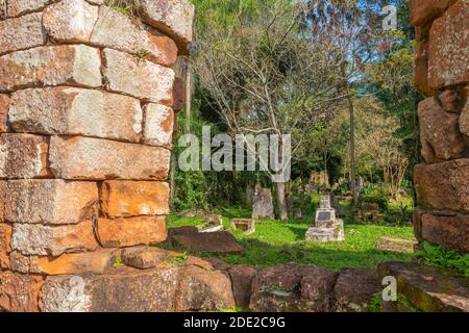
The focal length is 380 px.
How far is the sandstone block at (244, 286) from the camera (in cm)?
307.6
